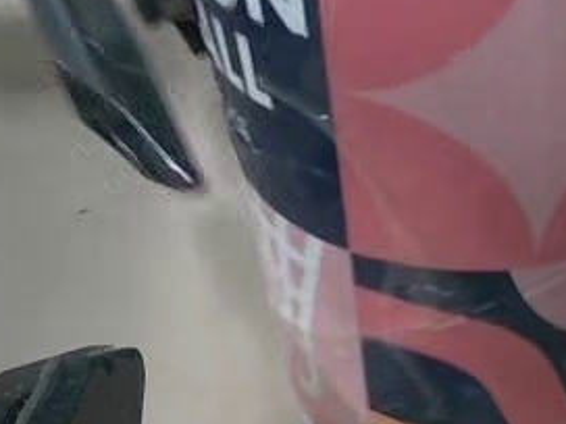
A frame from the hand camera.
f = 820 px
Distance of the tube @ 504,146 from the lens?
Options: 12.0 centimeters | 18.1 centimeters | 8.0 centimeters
8.0 centimeters

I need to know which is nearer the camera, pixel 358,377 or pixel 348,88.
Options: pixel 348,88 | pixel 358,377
pixel 348,88

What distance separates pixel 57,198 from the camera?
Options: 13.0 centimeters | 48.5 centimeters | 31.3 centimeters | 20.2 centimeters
20.2 centimeters

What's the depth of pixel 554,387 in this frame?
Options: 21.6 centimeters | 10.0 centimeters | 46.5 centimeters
10.0 centimeters

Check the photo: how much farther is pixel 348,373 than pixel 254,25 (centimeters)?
2.4 centimeters

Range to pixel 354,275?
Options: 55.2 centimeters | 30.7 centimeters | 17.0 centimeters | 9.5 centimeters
9.5 centimeters

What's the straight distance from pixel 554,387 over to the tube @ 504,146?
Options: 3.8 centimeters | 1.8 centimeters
3.8 centimeters

